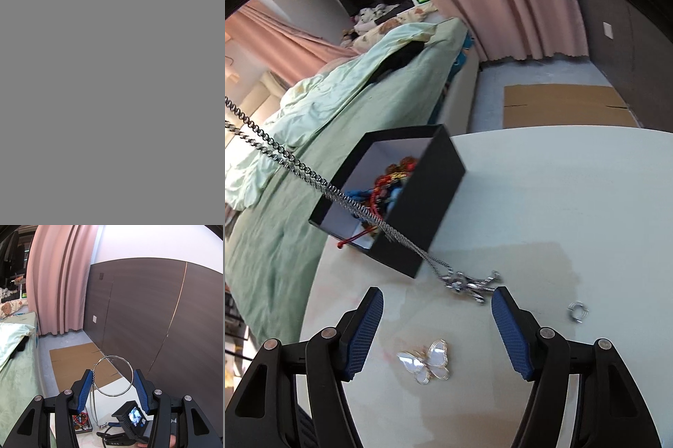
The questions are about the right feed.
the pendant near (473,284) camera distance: 6 inches.
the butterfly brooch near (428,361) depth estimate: 5 inches.
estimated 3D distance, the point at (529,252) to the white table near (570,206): 2 inches.
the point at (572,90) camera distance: 33 inches.
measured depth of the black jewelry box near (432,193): 6 inches.
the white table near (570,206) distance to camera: 6 inches.
